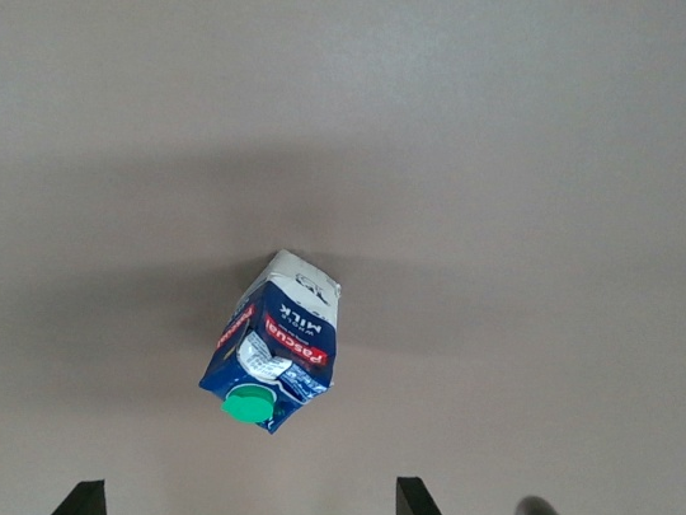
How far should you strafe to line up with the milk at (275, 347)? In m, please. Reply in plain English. Centering the tool tip on the milk at (275, 347) calls for a sideways translation of 0.007 meters to the right.
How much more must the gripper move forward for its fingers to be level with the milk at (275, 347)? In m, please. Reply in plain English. The approach depth from the fingertips to the milk at (275, 347) is about 0.165 meters.
